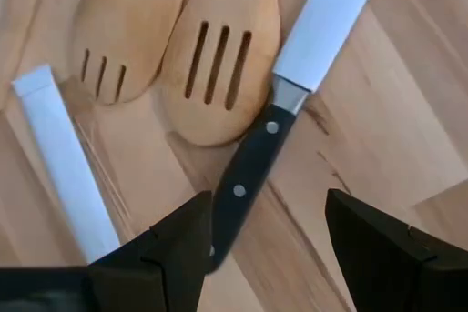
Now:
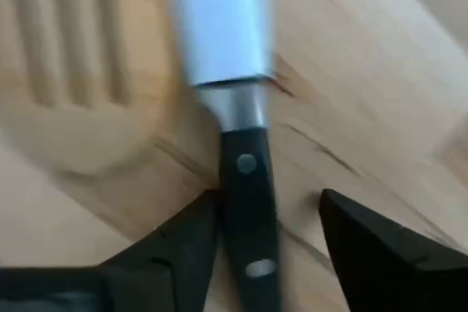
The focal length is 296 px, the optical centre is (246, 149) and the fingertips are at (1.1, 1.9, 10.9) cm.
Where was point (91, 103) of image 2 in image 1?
[212, 103]
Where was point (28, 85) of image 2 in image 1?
[185, 85]
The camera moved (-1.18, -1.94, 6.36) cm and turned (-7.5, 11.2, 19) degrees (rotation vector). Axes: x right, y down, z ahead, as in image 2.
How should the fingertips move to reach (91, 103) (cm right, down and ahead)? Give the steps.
Match in image 1: (212, 103)
Lens distortion: small
Without the rotation = (212, 103) rotated by (7.5, -11.2, -19) degrees = (129, 84)
Parallax in x = 129 - 91 = 38 px
Pixels from centre = 129 - 246 = -117 px
Depth = (focal length * move right - pixels from centre * move ahead) / parallax = (296 * (-1.18) - (-117) * 6.36) / 38 = (-349.28 - (-744.12)) / 38 = 394.84 / 38 = 10.4 cm
Right of the camera = (x - centre x) * depth / focal length = (91 - 246) * 10.4 / 296 = -5.4 cm
Down from the camera = (y - centre y) * depth / focal length = (103 - 149) * 10.4 / 296 = -1.6 cm
Offset = (right, down, depth) - fingertips = (-5.4, -1.6, 10.4) - (1.1, 1.9, 10.9) = (-6.5, -3.5, -0.5) cm
If I closed now, would that point be between the fingertips? no
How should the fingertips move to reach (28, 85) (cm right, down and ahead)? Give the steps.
Match in image 1: (185, 85)
Lens distortion: small
Without the rotation = (185, 85) rotated by (7.5, -11.2, -19) degrees = (92, 74)
Parallax in x = 92 - 28 = 64 px
Pixels from centre = 92 - 246 = -154 px
Depth = (focal length * move right - pixels from centre * move ahead) / parallax = (296 * (-1.18) - (-154) * 6.36) / 64 = (-349.28 - (-979.44)) / 64 = 630.16 / 64 = 9.8 cm
Right of the camera: about -7.4 cm
Down from the camera: about -2.1 cm
Offset = (right, down, depth) - fingertips = (-7.4, -2.1, 9.8) - (1.1, 1.9, 10.9) = (-8.5, -4.0, -1.1) cm
If I closed now, would that point be between the fingertips? no
